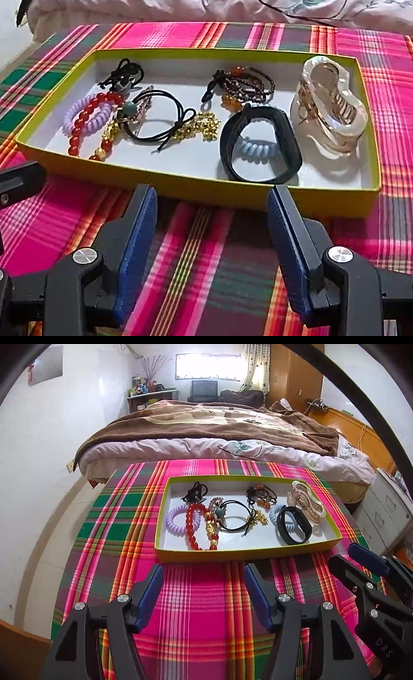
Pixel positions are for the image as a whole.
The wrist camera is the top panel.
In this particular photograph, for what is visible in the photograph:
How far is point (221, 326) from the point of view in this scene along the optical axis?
6.64 inches

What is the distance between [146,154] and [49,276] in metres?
0.19

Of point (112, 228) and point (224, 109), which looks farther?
point (224, 109)

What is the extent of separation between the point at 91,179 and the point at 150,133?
0.07m

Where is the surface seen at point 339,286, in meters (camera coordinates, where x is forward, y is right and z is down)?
(0.073, 0.033, 0.031)

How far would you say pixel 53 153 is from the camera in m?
0.23

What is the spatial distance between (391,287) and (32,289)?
93 mm

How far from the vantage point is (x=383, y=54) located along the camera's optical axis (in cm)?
31.8

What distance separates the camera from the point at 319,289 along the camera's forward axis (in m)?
0.07

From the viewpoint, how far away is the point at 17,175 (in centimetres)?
14.5

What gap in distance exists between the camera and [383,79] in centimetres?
28.9

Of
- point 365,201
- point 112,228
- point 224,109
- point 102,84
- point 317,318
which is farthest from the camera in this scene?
point 102,84

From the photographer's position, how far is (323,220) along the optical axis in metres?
0.20

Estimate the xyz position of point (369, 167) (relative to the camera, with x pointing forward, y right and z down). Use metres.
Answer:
(0.198, 0.109, 0.003)

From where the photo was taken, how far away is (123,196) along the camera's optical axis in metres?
0.24

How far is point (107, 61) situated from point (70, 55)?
0.11 metres

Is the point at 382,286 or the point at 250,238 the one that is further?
the point at 250,238
